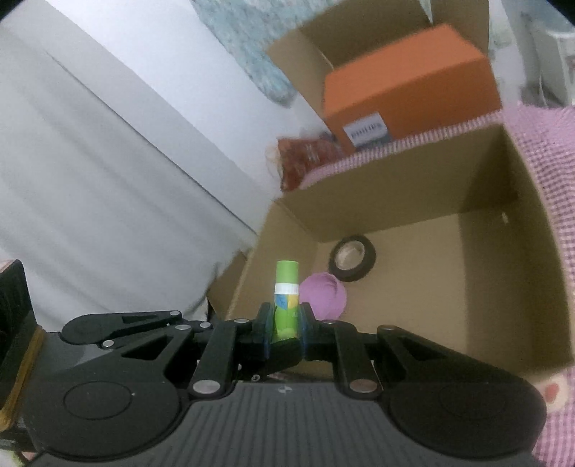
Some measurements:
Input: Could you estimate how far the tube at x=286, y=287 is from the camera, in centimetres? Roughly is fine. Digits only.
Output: 15
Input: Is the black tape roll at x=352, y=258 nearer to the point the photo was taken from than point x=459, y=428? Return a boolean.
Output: false
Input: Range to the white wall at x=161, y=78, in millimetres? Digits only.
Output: 793
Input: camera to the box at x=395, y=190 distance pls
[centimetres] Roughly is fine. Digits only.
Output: 28
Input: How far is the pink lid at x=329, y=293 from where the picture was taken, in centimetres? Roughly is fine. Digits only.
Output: 34
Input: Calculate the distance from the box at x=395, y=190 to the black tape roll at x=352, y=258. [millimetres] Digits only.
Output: 107
